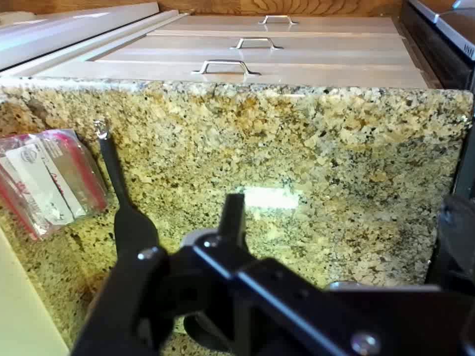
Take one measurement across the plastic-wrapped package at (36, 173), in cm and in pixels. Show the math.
Physical size ≈ 16.1 cm
Edge pixels: (4, 199), (79, 141)
Apparent size = √((79 - 4)² + (199 - 141)²) = 95 px
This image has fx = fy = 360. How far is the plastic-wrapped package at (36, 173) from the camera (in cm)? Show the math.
Distance from the camera = focal length · physical size / apparent size = 360 · 16.1 / 95 = 61.0 cm
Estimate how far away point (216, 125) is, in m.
0.580
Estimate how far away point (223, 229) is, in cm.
12.8
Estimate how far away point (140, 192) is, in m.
0.684
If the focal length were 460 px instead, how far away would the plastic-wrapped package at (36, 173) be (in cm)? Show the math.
Distance from the camera = focal length · physical size / apparent size = 460 · 16.1 / 95 = 78.0 cm
